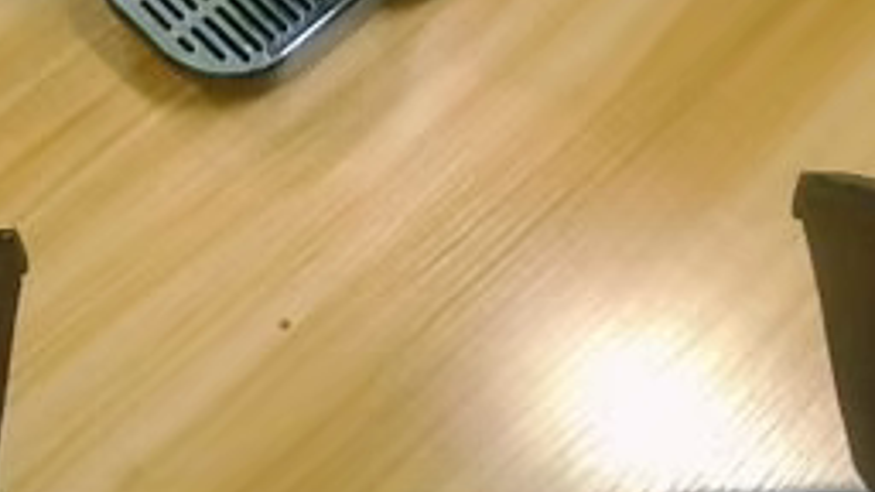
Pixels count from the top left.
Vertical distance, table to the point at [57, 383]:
0.00 m
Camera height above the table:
0.35 m
